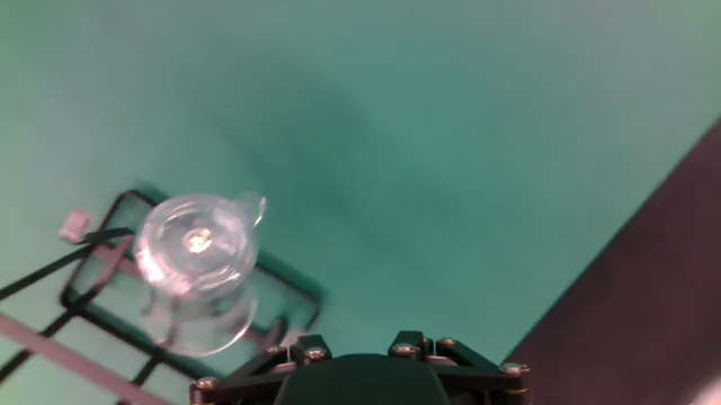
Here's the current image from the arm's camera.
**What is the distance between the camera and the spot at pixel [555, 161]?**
From where the picture was taken, the spot at pixel [555, 161] is about 464 mm away.

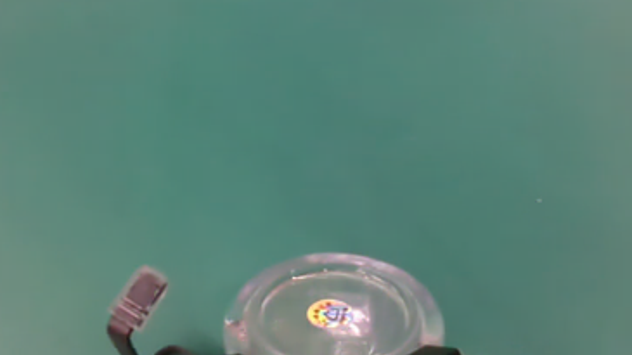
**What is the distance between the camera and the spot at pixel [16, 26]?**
From where the picture was taken, the spot at pixel [16, 26] is about 475 mm away.

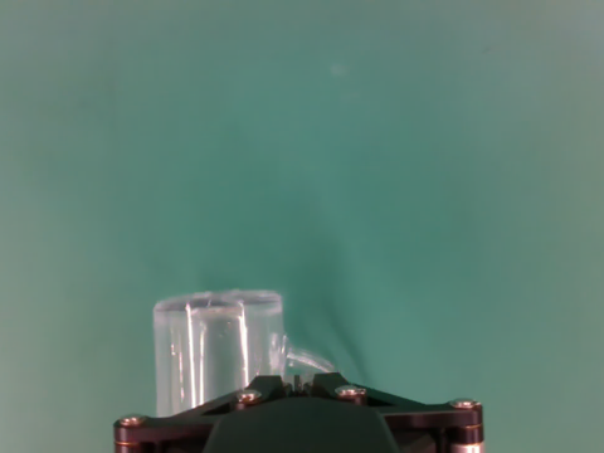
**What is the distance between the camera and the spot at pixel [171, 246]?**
From where the picture was taken, the spot at pixel [171, 246] is about 370 mm away.

